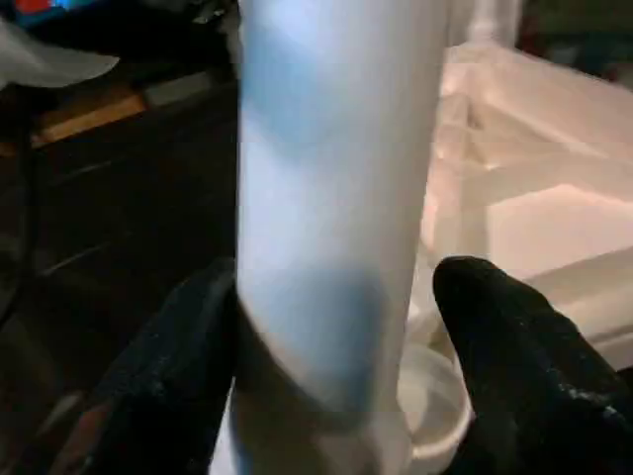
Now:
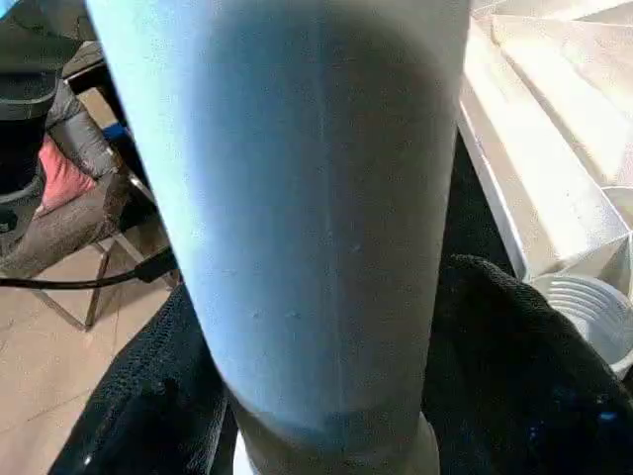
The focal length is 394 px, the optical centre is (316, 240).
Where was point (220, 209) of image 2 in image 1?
moved
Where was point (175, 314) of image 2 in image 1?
on the gripper
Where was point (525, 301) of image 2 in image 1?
on the gripper
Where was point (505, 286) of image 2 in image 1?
on the gripper
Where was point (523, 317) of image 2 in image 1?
on the gripper
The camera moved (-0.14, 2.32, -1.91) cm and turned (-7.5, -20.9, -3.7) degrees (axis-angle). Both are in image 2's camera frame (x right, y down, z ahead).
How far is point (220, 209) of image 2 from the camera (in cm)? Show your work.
In image 1: it moved, so can't triangulate
Depth by eye: about 4.8 cm
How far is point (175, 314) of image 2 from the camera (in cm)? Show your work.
In image 1: it moves with the camera, so can't triangulate
Depth by eye: about 7.2 cm
